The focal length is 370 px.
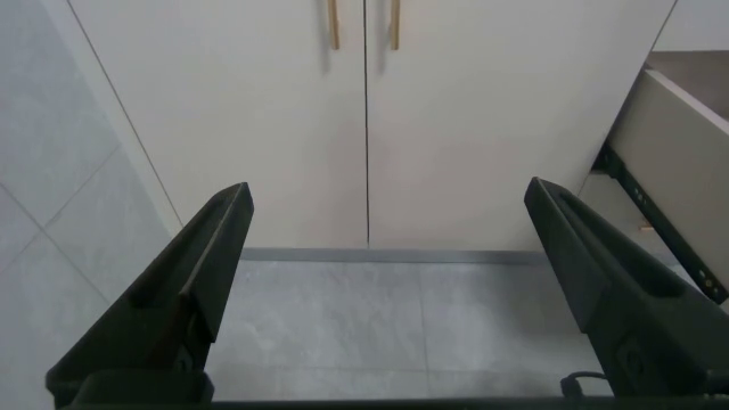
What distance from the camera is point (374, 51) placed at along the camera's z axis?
1.619 ft

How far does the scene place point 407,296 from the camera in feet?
2.763

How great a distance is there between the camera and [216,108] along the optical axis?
556 mm

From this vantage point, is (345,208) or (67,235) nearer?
(67,235)

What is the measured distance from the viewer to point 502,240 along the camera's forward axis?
0.783 metres

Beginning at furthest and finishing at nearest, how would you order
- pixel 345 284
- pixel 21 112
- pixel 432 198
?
pixel 345 284
pixel 432 198
pixel 21 112

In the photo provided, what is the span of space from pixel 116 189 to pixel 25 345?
0.814ft

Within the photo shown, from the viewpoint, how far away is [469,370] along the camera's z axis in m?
0.727

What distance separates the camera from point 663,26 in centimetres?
46.6

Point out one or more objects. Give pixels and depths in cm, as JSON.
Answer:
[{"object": "cabinet doors", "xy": [359, 115], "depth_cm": 56.5}]

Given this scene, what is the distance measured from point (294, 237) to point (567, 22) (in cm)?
58.8

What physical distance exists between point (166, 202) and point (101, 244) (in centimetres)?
15.0

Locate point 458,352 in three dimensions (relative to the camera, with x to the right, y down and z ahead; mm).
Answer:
(195, 291, 751)

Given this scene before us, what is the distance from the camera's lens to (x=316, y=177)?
0.655m

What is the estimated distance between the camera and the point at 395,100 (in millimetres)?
546

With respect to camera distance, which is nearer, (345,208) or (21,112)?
(21,112)

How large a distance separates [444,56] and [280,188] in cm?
35.5

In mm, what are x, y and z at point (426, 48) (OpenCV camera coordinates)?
(85, -213, 489)
